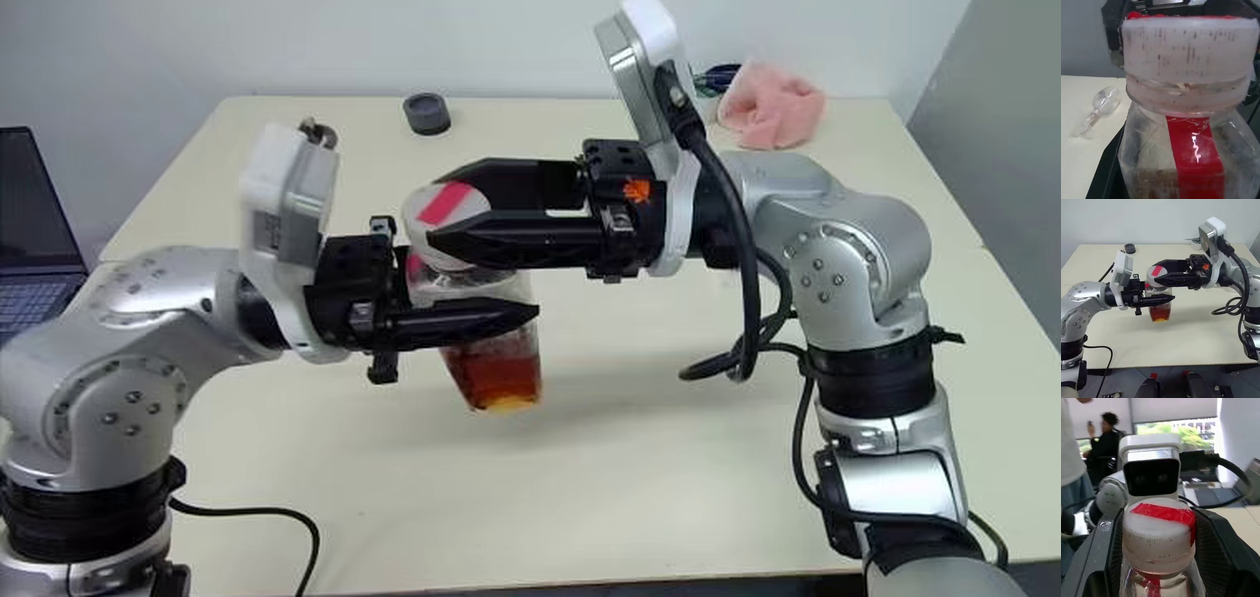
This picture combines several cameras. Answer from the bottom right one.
**Question:** How far into the scene is the white cap at <1156, 529>, counting from the camera? (in millimeters) No need to be exact. Reply in plain English.
**Answer:** About 82 mm.

**Question:** Does pixel <1249, 585> sit beyond the 50 mm mark from the camera? Reply YES or NO.
**Answer:** YES.

**Question:** distance from camera to pixel <1243, 558>? (in millimeters) No need to be exact. Reply in plain English.
**Answer:** 65 mm or so.

**Question:** Depth estimate for pixel <1118, 499>, please. (in millimeters) No need to be exact. Reply in plain English.
**Answer:** I'd estimate 268 mm.

**Question:** Could you estimate how far pixel <1086, 553> is from the camera? (in millimeters) No need to be exact. Reply in plain English.
**Answer:** 63 mm.

**Question:** distance from camera to pixel <1238, 554>? (in millimeters) No need to be exact. Reply in plain English.
**Answer:** 66 mm.

**Question:** Order pixel <1063, 532> and pixel <1128, 458> by distance to the camera: which is closest? Reply in plain English.
**Answer:** Pixel <1128, 458>, I think.

**Question:** dist the white cap at <1156, 529> to pixel <1128, 458>? (in millimeters) No need to be exact. Reply in plain English.
**Answer:** I'd say 68 mm.

